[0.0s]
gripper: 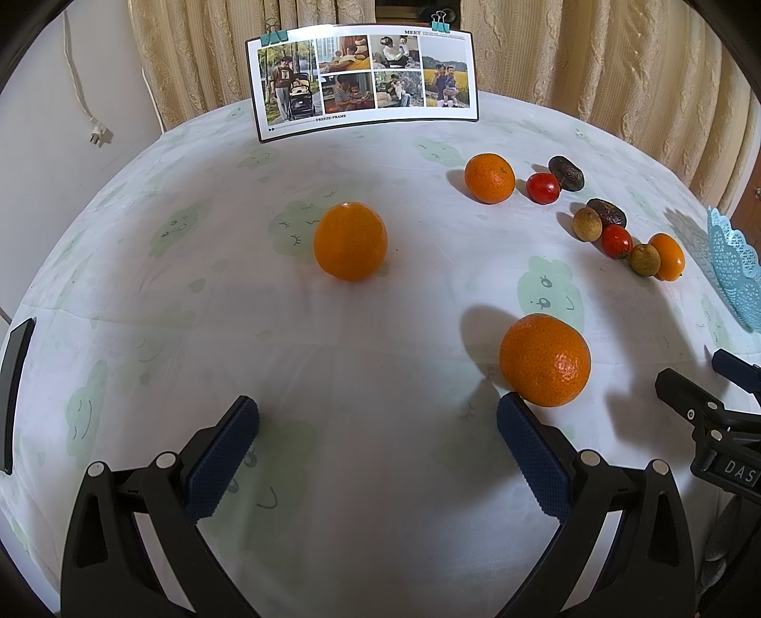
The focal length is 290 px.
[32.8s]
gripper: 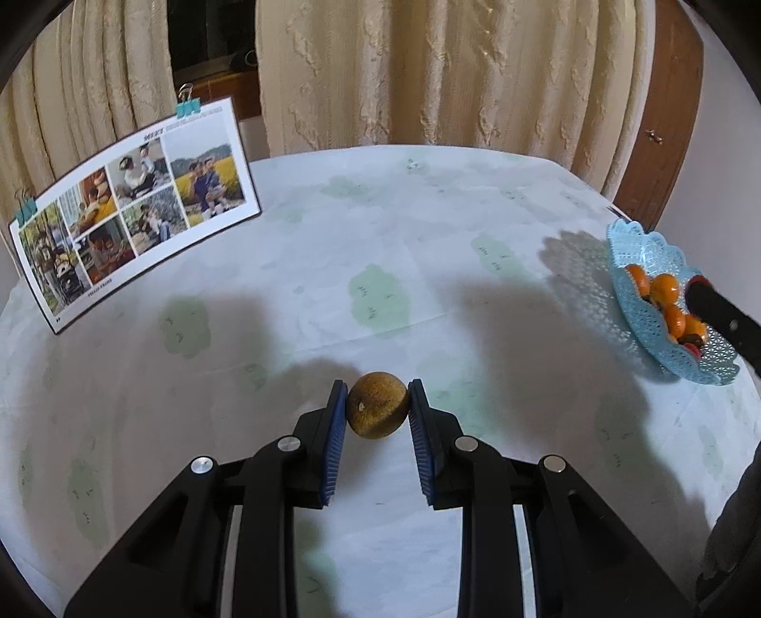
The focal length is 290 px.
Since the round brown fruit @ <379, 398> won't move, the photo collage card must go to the right in the image to meet it.
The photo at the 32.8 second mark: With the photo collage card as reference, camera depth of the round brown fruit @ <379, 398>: closer.
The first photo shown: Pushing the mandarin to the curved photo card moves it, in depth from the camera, farther
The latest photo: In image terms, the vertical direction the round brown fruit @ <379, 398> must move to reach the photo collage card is up.
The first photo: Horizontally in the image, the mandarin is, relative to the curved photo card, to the right.
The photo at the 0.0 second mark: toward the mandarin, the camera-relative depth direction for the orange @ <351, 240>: closer
